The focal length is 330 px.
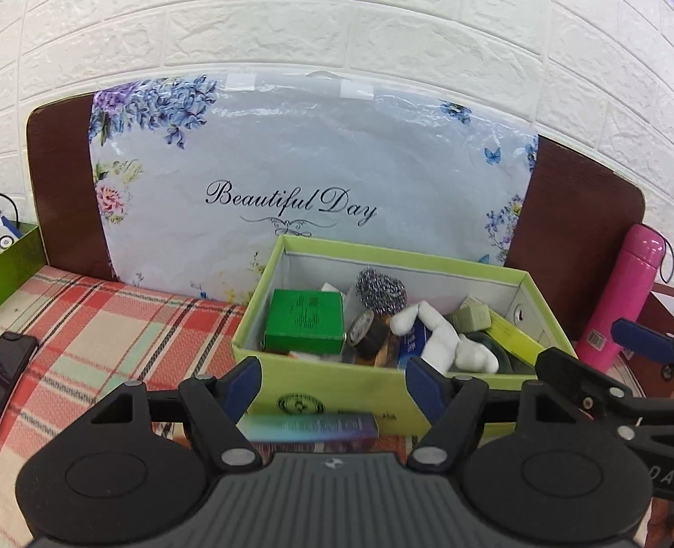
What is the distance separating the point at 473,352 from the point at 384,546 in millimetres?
208

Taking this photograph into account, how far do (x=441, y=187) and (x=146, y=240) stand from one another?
0.333 metres

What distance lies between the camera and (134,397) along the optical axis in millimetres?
77

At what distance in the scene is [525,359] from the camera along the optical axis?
0.237m

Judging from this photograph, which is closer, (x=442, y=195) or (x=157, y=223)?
(x=442, y=195)

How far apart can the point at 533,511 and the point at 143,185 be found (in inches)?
15.29

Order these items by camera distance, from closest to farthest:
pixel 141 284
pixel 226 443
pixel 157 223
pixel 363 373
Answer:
pixel 226 443, pixel 363 373, pixel 157 223, pixel 141 284

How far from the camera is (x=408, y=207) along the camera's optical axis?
30.8 centimetres

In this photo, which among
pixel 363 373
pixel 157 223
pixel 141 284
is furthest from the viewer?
pixel 141 284

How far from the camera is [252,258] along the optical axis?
13.71 inches

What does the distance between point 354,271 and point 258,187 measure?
13.1 centimetres

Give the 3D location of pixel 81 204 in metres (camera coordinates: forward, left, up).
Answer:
(0.317, 0.329, 0.093)

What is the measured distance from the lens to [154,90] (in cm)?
25.4

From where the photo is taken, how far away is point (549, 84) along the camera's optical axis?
0.805 ft

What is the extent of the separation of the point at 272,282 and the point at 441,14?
1.007 feet

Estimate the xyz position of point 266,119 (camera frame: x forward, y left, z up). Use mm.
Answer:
(271, 64, 142)

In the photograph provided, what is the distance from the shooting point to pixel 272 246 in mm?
339

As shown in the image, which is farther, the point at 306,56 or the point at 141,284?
the point at 141,284

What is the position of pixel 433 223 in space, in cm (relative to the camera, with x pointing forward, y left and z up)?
(31.5, -9.7, 5.1)

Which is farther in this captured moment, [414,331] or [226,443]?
[414,331]

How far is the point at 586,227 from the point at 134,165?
1.709 feet

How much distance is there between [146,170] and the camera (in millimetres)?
293

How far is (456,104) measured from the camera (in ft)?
0.852
